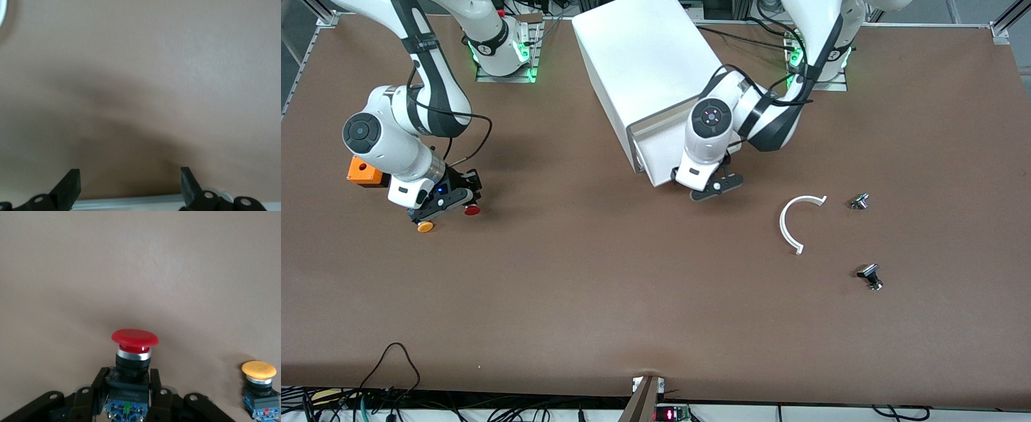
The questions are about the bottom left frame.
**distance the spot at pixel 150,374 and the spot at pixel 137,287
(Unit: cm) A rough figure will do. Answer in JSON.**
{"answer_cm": 14}

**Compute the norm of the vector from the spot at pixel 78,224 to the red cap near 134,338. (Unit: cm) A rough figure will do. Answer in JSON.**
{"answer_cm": 19}

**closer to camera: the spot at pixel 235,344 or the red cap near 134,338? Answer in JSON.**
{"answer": "red cap near 134,338"}

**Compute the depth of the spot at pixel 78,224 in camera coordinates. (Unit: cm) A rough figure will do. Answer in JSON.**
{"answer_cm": 23}

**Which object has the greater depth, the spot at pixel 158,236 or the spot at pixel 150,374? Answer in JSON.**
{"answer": "spot at pixel 158,236"}

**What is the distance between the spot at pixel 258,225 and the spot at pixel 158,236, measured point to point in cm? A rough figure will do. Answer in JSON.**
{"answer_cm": 13}

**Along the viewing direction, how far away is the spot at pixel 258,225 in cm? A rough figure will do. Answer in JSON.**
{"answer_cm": 22}

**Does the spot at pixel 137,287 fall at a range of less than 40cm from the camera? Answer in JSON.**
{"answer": true}

